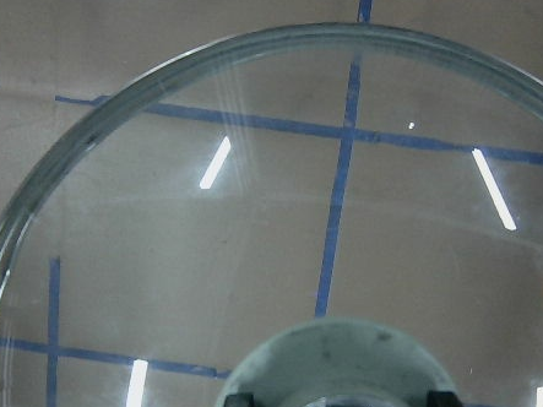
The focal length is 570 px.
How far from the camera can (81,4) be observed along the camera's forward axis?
0.480m

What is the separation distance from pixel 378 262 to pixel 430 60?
30.9 centimetres

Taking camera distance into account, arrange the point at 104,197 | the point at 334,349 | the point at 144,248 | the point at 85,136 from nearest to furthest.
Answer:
the point at 334,349, the point at 85,136, the point at 104,197, the point at 144,248

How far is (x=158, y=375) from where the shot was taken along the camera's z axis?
1.586 feet

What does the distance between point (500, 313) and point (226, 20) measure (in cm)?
34.2

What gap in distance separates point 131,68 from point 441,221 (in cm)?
29.3

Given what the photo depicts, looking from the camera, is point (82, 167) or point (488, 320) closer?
point (82, 167)

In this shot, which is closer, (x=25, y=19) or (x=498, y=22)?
(x=498, y=22)

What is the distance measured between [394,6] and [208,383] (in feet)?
1.130

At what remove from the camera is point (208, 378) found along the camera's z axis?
0.482m

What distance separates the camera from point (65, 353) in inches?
19.57

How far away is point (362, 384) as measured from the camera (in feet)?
0.459

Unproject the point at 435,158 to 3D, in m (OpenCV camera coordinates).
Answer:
(0.136, -0.037, 0.467)

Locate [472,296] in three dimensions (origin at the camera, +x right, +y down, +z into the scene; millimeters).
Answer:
(175, 81, 488)

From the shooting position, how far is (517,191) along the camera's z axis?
460 mm

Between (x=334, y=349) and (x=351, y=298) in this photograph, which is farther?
(x=351, y=298)

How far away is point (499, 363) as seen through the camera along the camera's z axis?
19.33 inches

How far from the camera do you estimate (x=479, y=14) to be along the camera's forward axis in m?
0.452

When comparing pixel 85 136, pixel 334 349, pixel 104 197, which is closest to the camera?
pixel 334 349

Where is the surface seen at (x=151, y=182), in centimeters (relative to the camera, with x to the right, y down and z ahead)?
(-9.2, -1.6, 44.4)

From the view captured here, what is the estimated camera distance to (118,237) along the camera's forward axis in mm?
472

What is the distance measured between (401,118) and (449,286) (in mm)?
152

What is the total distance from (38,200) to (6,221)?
0.012 m
